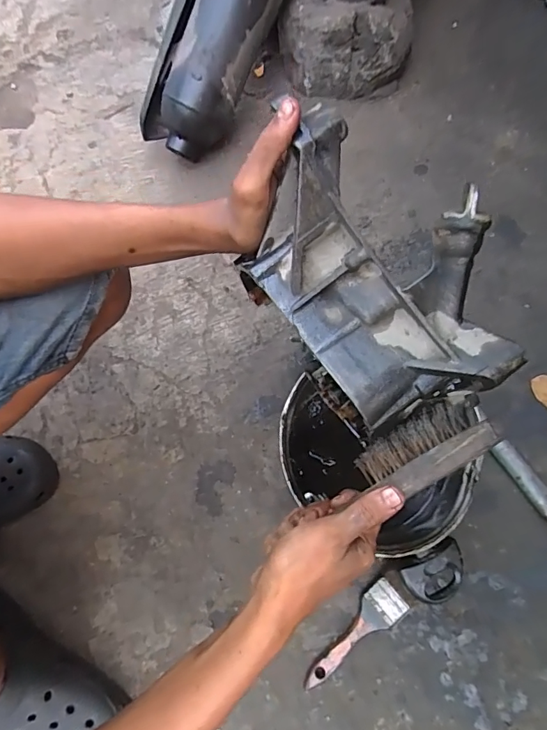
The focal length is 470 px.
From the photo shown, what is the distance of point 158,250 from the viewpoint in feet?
1.187

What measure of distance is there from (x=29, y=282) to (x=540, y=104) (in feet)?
2.887

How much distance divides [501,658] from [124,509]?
0.495 metres

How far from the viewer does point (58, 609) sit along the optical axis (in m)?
0.576

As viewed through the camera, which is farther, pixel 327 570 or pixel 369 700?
pixel 369 700

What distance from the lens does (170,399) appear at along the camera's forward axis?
0.660 metres

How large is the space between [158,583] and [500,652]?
16.50 inches

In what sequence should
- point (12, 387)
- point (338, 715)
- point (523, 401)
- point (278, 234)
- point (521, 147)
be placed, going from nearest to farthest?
point (278, 234)
point (12, 387)
point (338, 715)
point (523, 401)
point (521, 147)

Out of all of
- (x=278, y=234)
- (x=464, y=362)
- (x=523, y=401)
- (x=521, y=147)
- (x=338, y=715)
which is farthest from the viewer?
(x=521, y=147)

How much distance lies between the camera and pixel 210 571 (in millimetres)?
590

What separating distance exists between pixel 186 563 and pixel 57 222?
0.442 metres

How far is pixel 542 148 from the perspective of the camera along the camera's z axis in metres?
0.787

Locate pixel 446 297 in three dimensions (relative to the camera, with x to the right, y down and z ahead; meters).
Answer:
(0.116, -0.045, 0.314)

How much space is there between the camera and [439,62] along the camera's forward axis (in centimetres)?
82.8

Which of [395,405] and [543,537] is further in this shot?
[543,537]

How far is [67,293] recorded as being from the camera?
15.54 inches

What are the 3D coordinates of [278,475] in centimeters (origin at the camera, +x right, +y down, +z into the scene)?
(0.6, 14.8, 62.2)

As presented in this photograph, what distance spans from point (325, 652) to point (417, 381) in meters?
0.400

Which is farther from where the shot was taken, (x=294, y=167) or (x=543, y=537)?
(x=543, y=537)

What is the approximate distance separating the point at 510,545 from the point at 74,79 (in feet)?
3.423

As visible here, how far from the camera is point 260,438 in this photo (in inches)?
25.23

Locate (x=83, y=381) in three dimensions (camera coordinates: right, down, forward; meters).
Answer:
(-0.273, 0.024, 0.671)

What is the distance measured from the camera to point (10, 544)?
60.5cm
